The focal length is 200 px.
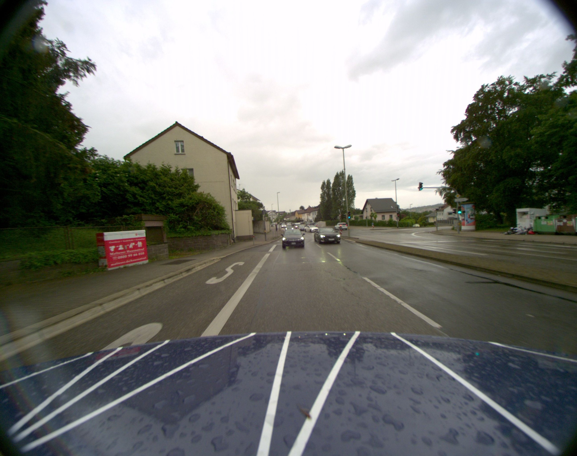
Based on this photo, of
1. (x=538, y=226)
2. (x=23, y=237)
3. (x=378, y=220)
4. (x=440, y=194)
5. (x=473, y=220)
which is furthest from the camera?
(x=378, y=220)

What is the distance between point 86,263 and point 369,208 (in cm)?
7182

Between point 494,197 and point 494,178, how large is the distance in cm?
575

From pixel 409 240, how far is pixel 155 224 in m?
21.0

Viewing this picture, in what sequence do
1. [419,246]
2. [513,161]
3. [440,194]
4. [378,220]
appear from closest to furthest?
[419,246], [513,161], [440,194], [378,220]

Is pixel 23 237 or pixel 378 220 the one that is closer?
pixel 23 237

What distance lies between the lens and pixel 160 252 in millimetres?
11172

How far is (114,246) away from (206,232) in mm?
7339

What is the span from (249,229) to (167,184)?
11689 millimetres

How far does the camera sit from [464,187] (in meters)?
25.1

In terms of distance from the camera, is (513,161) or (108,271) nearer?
(108,271)

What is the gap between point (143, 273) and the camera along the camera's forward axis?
7.79 m

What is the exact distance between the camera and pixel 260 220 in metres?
40.0

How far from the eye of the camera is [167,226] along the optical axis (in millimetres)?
15335

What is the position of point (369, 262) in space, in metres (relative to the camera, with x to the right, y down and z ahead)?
(3.46, 1.39, 8.81)

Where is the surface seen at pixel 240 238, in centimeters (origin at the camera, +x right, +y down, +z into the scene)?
(-632, 107, 2605)

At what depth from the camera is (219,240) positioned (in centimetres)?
1612

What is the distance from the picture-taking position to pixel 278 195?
54.3 meters

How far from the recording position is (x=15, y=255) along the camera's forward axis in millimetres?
6761

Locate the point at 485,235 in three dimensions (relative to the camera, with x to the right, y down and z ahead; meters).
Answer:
(18.89, 0.46, 19.51)

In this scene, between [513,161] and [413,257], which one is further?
[513,161]

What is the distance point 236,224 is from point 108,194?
491 inches

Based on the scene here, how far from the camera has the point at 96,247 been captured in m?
8.16
